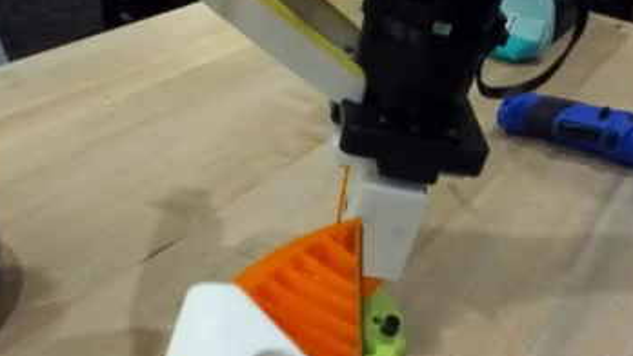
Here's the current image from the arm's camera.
The spot at pixel column 86, row 129 lies at roughly 55.0 cm from the camera.
Checking the spot at pixel column 115, row 273 against the spot at pixel column 391, row 120, the farther from the camera turns out to be the spot at pixel column 115, row 273.
The spot at pixel column 135, row 302 lies at roughly 39.0 cm from the camera.
The vector from the spot at pixel column 66, row 211 to the spot at pixel column 391, row 120 has a length of 27.2 cm.
For the spot at pixel column 217, row 338 versus the spot at pixel column 66, row 211, the deeper object is the spot at pixel column 66, row 211.
The camera is separated from the spot at pixel column 417, row 286 by 41.0 cm.
